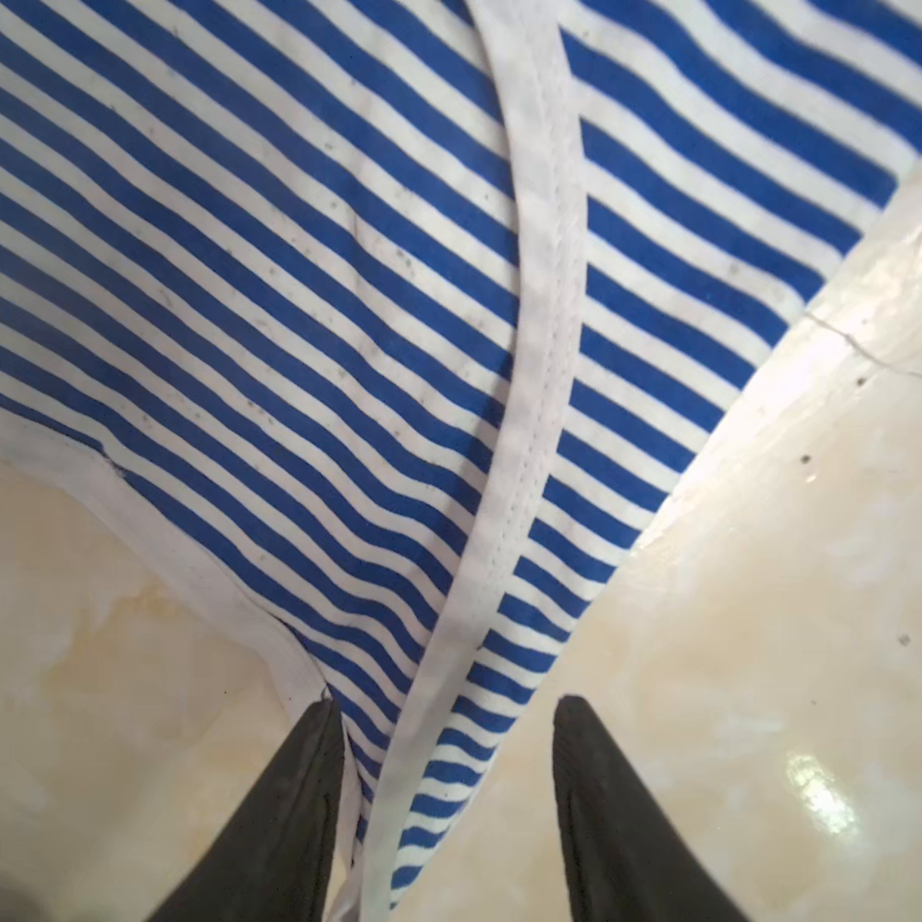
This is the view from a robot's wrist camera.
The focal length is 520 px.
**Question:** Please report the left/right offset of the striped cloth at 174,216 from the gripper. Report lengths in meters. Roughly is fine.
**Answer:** 0.06 m to the left.

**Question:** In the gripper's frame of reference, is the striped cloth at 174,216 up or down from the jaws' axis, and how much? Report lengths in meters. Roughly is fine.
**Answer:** Go 0.08 m up.

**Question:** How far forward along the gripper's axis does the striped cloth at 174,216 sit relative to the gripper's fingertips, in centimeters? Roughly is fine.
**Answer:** Something like 6 cm.

